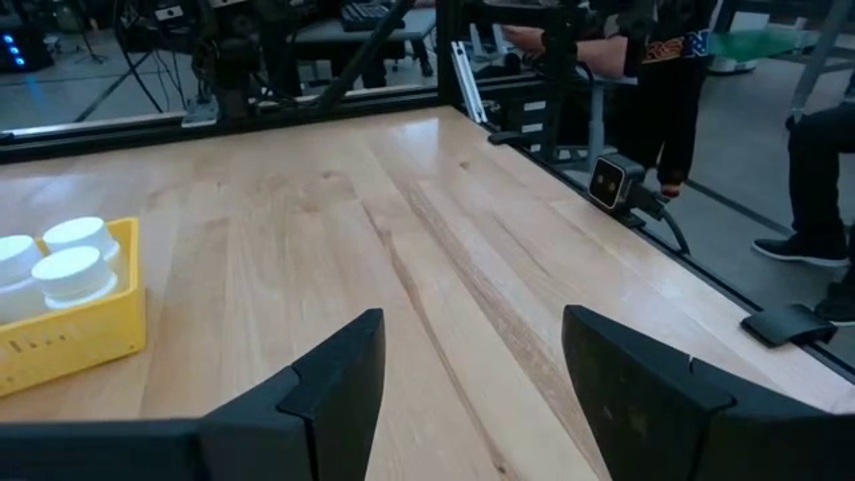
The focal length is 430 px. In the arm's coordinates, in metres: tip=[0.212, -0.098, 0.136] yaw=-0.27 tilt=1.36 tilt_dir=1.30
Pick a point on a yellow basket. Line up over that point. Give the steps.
Yellow basket: at (63, 341)
Where the gripper would land: below the image
Error right in the image ≈ -0.240 m
Error up in the image ≈ 0.110 m
Image right, in the arm's axes = (cos(yaw), sin(yaw)) = (cos(-0.27), sin(-0.27)) = (0.964, -0.267)
Image up, in the arm's axes = (-sin(yaw), cos(yaw)) = (0.267, 0.964)
Move = error right × image right + error up × image up = -0.240 × (0.964, -0.267) + 0.110 × (0.267, 0.964) = (-0.202, 0.170) m
Goal = tip + move = (0.212, -0.098) + (-0.202, 0.170) = (0.010, 0.072) m
Length of the move = √((-0.202)² + 0.170²) = 0.264 m
Lined up before moving (within 0.02 m)? 0.264 ≥ 0.02, so no
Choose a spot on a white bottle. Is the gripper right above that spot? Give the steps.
White bottle: at (72, 274)
Where the gripper would land: below the image
Error right in the image ≈ -0.231 m
Error up in the image ≈ 0.129 m
Image right, in the arm's axes = (cos(yaw), sin(yaw)) = (cos(-0.27), sin(-0.27)) = (0.964, -0.267)
Image up, in the arm's axes = (-sin(yaw), cos(yaw)) = (0.267, 0.964)
Move = error right × image right + error up × image up = -0.231 × (0.964, -0.267) + 0.129 × (0.267, 0.964) = (-0.188, 0.186) m
Goal = tip + move = (0.212, -0.098) + (-0.188, 0.186) = (0.024, 0.088) m
Length of the move = √((-0.188)² + 0.186²) = 0.264 m
Lined up (within 0.02 m)? 0.264 ≥ 0.02, so no
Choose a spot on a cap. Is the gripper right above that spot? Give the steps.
Cap: at (19, 249)
Where the gripper would land: below the image
Error right in the image ≈ -0.284 m
Error up in the image ≈ 0.155 m
Image right, in the arm's axes = (cos(yaw), sin(yaw)) = (cos(-0.27), sin(-0.27)) = (0.964, -0.267)
Image up, in the arm's axes = (-sin(yaw), cos(yaw)) = (0.267, 0.964)
Move = error right × image right + error up × image up = -0.284 × (0.964, -0.267) + 0.155 × (0.267, 0.964) = (-0.232, 0.225) m
Goal = tip + move = (0.212, -0.098) + (-0.232, 0.225) = (-0.020, 0.127) m
Length of the move = √((-0.232)² + 0.225²) = 0.323 m
Lined up (within 0.02 m)? 0.323 ≥ 0.02, so no
